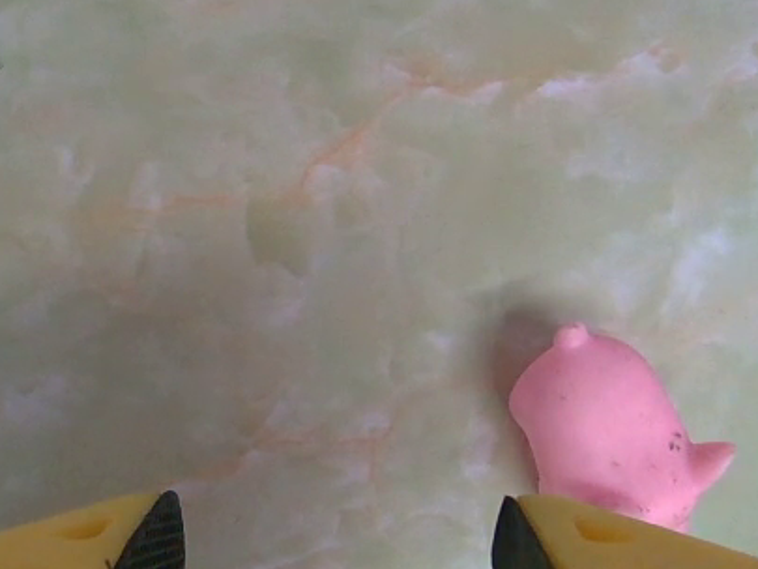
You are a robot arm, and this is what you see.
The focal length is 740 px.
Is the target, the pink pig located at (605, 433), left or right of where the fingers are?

right

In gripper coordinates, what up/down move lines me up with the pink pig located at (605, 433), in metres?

down by 0.026

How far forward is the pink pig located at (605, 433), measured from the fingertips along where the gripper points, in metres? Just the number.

0.039

